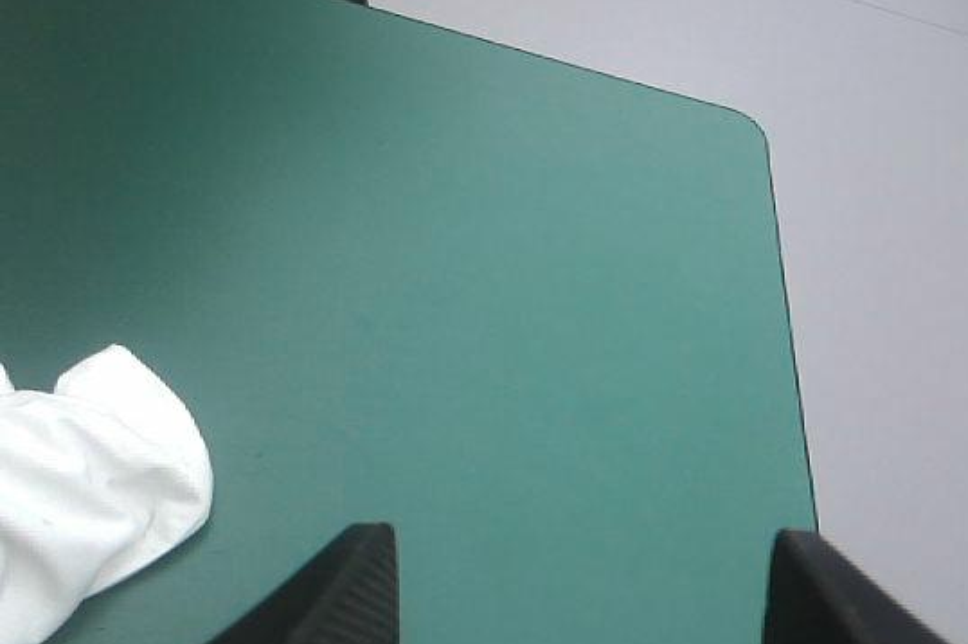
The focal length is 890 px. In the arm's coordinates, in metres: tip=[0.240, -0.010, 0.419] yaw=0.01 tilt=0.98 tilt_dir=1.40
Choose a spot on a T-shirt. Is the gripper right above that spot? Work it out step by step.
T-shirt: at (89, 463)
Spot straight below the gripper: below the picture
Gap right in the picture: about -0.151 m
Gap up in the picture: about 0.153 m
Picture right, in the arm's axes = (cos(yaw), sin(yaw)) = (cos(0.01), sin(0.01)) = (1.000, 0.010)
Picture up, in the arm's axes = (-sin(yaw), cos(yaw)) = (-0.010, 1.000)
Move = gap right * picture right + gap up * picture up = -0.151 * (1.000, 0.010) + 0.153 * (-0.010, 1.000) = (-0.153, 0.151) m
Goal = tip + move = (0.240, -0.010) + (-0.153, 0.151) = (0.087, 0.141) m
Distance to move = sqrt((-0.153)^2 + 0.151^2) = 0.215 m
Lined up (within 0.02 m)? 0.215 >= 0.02, so no
